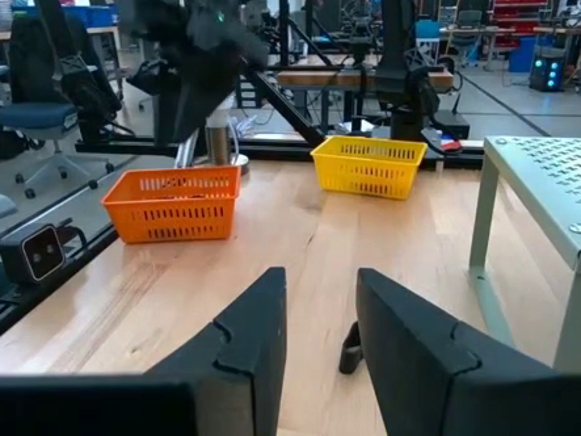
| which nearer the surface at column 186, row 191 vs the surface at column 362, row 363 | the surface at column 362, row 363 |
| which nearer the surface at column 19, row 142 vs the surface at column 354, row 170 | the surface at column 354, row 170 |
| which nearer the surface at column 160, row 79 vs the surface at column 558, row 41 | the surface at column 160, row 79 |
| d(the surface at column 371, row 335, the surface at column 362, row 363) | 24.5 cm |
| measured distance the surface at column 19, row 142 to the surface at column 160, row 79 | 374.1 cm |
| viewer distance to the surface at column 371, row 335 | 9.2 cm |
| distance the surface at column 186, row 191 to the surface at column 558, row 41 | 521.1 cm |
